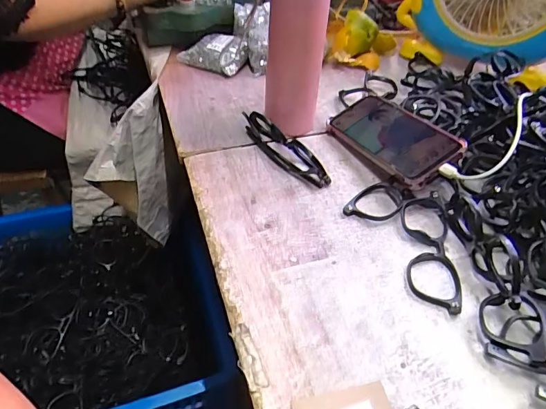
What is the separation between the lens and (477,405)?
1.075ft

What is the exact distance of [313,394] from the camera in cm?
32.9

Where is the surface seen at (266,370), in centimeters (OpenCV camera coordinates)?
(-0.5, 13.0, 33.9)

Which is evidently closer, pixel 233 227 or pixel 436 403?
pixel 436 403

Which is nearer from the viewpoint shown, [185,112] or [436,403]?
[436,403]

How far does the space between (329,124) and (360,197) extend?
0.418 ft

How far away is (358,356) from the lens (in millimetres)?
350

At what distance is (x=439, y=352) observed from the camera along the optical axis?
1.170 feet

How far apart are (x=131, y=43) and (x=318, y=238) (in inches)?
30.53

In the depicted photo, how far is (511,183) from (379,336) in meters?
0.209

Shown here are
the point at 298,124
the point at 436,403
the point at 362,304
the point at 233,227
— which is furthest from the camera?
the point at 298,124

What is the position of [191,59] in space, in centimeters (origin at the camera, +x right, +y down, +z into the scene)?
(-12.5, -22.3, 66.9)

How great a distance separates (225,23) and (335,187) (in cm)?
34.5

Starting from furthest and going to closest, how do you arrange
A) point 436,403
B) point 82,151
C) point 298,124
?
1. point 82,151
2. point 298,124
3. point 436,403

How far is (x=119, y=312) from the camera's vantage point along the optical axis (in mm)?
773

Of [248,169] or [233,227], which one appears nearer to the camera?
[233,227]

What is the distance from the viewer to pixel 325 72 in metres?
0.696

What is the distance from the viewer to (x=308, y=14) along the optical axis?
447 mm

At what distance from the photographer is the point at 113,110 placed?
864 millimetres

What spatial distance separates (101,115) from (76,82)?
0.073 m

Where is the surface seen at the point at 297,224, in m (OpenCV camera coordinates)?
(0.026, 0.020, 0.451)

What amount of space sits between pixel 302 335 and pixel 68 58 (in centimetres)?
73.0

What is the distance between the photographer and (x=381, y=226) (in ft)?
1.488
